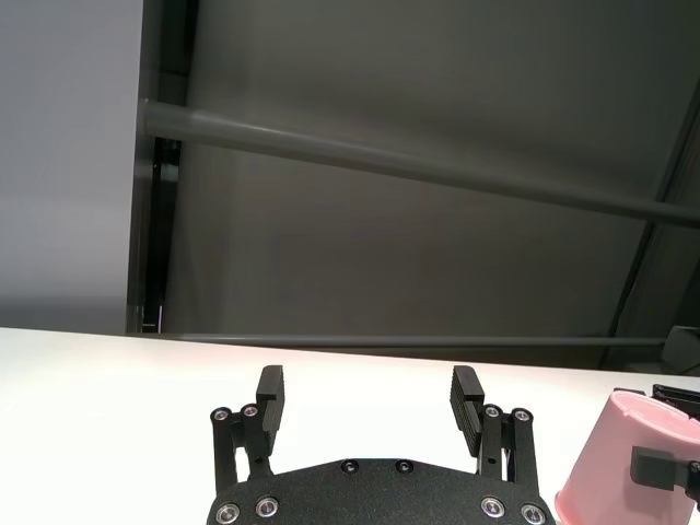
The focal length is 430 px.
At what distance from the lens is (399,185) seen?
949mm

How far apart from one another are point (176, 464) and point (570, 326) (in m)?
1.27

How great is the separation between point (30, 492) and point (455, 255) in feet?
3.07

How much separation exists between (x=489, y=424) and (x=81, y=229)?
47.1cm

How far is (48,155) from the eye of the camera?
427mm

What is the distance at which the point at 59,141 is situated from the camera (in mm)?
426

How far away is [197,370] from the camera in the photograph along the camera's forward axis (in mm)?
421

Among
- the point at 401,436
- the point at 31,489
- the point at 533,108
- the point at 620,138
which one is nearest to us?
the point at 31,489

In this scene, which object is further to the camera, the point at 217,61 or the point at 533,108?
the point at 533,108

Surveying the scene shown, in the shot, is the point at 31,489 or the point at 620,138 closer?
the point at 31,489

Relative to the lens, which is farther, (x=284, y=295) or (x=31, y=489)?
(x=284, y=295)

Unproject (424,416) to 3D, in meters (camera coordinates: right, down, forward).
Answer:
(0.077, 0.151, 0.419)

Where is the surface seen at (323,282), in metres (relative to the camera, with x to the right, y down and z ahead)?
(-0.052, 0.047, 0.964)

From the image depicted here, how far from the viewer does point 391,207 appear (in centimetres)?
95.9

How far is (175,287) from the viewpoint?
88.2 cm

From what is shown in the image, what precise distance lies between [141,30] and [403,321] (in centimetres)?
82.7

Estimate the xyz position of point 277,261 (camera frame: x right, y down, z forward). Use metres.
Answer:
(-0.147, 0.000, 0.915)

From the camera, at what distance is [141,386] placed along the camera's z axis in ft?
1.24

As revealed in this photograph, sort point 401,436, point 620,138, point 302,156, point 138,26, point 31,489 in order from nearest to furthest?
point 31,489
point 401,436
point 138,26
point 302,156
point 620,138

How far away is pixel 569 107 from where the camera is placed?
3.447 feet

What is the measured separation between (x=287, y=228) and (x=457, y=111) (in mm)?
464

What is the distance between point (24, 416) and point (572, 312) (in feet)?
4.33

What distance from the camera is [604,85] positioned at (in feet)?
3.49
